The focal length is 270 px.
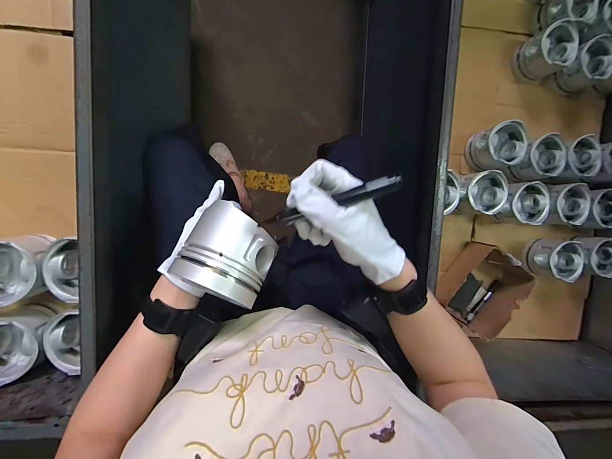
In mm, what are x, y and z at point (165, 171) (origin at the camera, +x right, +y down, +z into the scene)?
(-270, -110, 515)

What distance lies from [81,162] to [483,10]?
932 millimetres

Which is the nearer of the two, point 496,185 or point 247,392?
point 247,392

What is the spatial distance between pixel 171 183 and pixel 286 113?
0.667 meters

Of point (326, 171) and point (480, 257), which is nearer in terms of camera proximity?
point (326, 171)

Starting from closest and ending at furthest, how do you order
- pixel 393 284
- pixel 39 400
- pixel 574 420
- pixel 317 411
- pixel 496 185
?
pixel 317 411 → pixel 393 284 → pixel 39 400 → pixel 574 420 → pixel 496 185

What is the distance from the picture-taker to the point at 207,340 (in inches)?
13.56

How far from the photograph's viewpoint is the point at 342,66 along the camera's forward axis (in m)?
1.010

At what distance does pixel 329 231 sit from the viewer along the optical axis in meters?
0.233

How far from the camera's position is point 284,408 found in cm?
22.3

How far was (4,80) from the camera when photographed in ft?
1.509

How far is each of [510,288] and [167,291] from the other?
2.572ft

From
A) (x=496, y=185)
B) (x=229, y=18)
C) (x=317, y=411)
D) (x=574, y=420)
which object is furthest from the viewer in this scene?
(x=229, y=18)

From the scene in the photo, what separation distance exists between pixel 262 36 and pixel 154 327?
3.582ft

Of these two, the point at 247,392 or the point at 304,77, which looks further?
the point at 304,77

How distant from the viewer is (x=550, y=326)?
80.1 centimetres

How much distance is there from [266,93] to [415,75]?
0.691m

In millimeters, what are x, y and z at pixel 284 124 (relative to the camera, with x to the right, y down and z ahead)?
(-83, -408, 1045)

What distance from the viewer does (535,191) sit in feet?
2.229

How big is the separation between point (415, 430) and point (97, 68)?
53.0 cm

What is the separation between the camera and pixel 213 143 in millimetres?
1010

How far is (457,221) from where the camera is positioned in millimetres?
745

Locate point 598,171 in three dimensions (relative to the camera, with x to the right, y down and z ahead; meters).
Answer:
(0.731, -0.146, 0.674)
